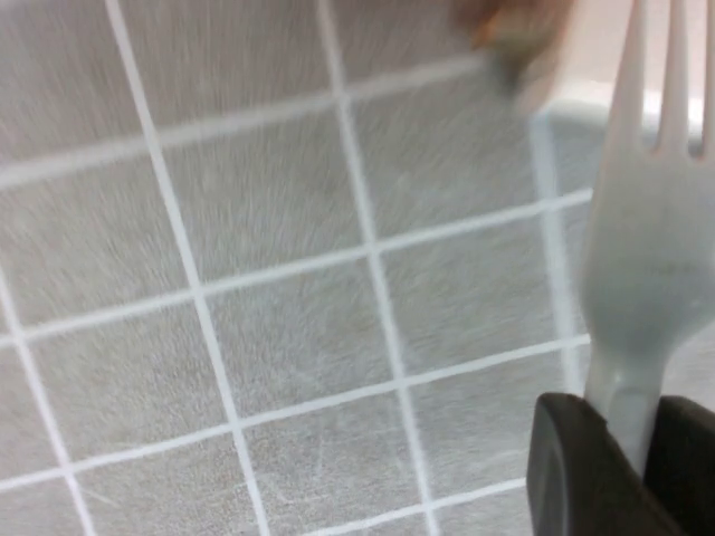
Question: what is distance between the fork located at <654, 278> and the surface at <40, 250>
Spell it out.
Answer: one hundred seventy-three millimetres

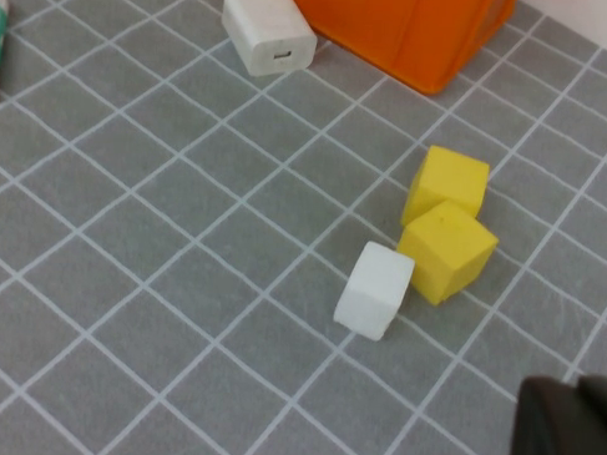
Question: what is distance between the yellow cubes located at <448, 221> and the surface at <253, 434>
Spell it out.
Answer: one hundred fifty-one millimetres

